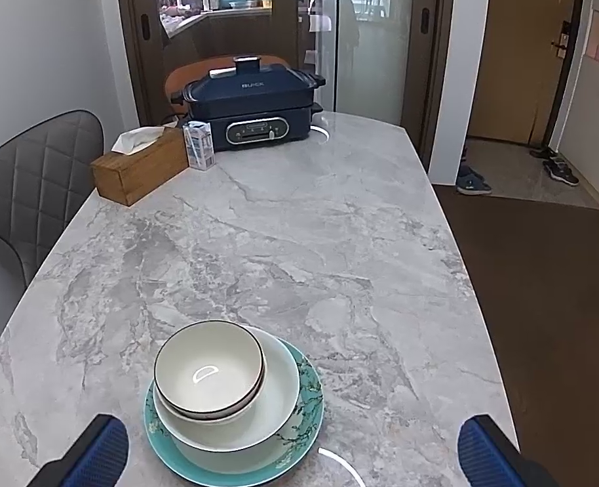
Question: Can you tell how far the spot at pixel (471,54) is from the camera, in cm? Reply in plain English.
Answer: The depth of the spot at pixel (471,54) is 194.1 centimetres.

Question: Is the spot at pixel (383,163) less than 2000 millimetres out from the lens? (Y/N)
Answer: Y.

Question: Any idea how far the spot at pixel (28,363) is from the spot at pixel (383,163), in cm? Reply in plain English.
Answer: The spot at pixel (28,363) and the spot at pixel (383,163) sit about 86.4 centimetres from each other.

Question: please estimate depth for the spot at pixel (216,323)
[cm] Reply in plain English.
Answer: In this image, the depth of the spot at pixel (216,323) is roughly 42.5 centimetres.

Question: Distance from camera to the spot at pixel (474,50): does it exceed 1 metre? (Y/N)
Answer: Y.

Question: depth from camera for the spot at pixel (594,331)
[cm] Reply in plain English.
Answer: The camera is separated from the spot at pixel (594,331) by 155.6 centimetres.

